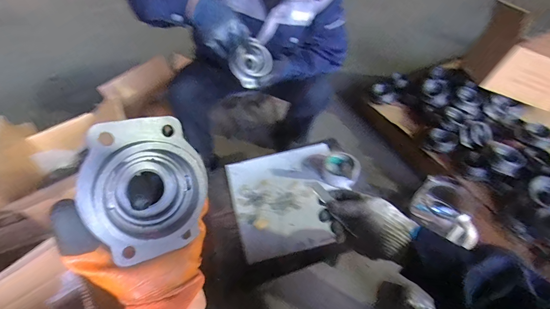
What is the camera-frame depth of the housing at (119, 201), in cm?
25.2
